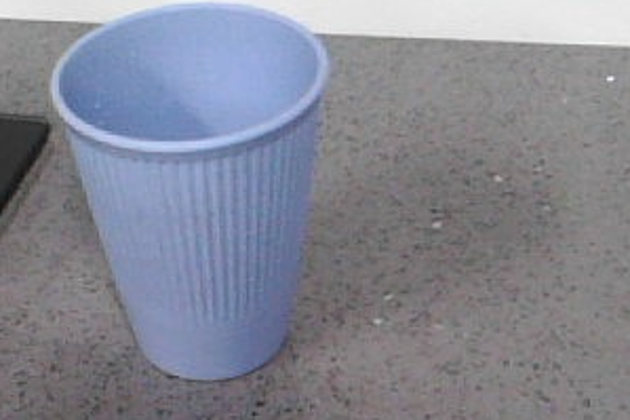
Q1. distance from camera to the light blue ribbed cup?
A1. 34.6 cm

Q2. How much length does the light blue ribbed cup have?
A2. 11.8 cm

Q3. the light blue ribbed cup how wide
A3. 6.9 cm

